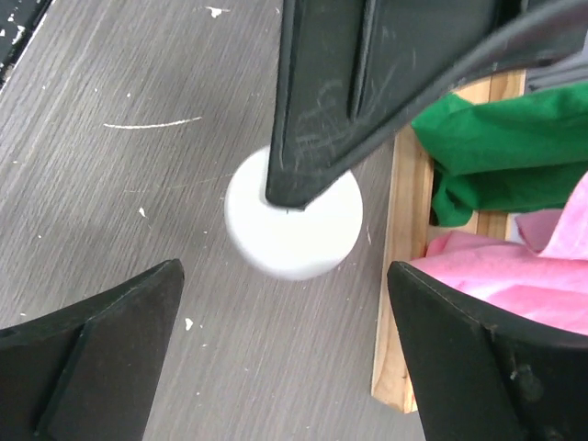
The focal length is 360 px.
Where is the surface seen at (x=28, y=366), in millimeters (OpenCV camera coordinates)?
(-46, 25, 63)

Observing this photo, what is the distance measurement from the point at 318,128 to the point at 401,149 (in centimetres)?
37.7

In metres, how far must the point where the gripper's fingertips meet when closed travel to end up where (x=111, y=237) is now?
0.189

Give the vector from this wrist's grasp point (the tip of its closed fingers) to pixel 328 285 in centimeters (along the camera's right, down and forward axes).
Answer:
(4.7, 5.2, 26.6)

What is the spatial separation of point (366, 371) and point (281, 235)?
39.9 centimetres

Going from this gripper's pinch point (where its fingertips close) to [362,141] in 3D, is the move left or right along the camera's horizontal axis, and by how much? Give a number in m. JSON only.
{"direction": "right", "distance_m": 0.024}

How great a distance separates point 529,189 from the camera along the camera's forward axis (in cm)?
43.5

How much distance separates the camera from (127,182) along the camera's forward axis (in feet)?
0.935

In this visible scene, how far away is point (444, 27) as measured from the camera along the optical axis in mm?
100

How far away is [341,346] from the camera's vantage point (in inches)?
17.02

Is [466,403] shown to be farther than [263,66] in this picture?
No

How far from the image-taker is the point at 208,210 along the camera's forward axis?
32.5 centimetres

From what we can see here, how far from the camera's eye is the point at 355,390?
0.451 meters

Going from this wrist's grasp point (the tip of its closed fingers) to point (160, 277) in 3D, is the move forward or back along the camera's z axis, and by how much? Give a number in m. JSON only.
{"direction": "back", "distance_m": 0.022}

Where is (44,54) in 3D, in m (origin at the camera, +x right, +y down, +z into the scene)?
(-0.171, -0.119, 0.249)

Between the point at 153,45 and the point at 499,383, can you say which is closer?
the point at 499,383

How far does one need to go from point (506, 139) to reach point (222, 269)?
11.68 inches

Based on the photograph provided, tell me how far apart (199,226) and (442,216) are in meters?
0.344

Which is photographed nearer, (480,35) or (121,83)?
(480,35)

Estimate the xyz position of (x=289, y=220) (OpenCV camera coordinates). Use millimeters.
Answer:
(0, -2, 120)

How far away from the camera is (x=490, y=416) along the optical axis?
75 millimetres

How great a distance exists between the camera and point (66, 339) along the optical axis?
0.074m

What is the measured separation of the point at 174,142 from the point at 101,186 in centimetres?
6.8

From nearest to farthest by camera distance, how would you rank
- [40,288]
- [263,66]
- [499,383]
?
[499,383]
[40,288]
[263,66]

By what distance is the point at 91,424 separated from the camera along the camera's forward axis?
8.3cm

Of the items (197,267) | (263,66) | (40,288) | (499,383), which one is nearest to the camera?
(499,383)

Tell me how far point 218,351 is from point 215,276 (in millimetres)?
72
